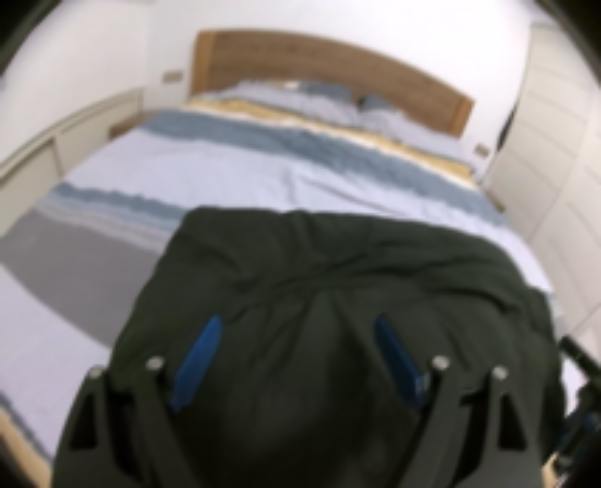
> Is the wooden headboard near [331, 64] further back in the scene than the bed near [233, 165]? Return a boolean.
true
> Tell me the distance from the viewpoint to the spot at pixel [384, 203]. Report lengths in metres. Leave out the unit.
0.511
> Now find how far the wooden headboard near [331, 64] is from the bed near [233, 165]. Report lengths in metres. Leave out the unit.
1.092
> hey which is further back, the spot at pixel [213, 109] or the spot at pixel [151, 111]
spot at pixel [151, 111]
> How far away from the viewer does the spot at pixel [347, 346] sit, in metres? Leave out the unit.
0.126
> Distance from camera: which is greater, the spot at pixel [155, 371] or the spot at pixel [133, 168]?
spot at pixel [133, 168]
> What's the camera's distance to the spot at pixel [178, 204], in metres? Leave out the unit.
0.367
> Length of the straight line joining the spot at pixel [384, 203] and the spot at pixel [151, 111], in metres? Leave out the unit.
1.668
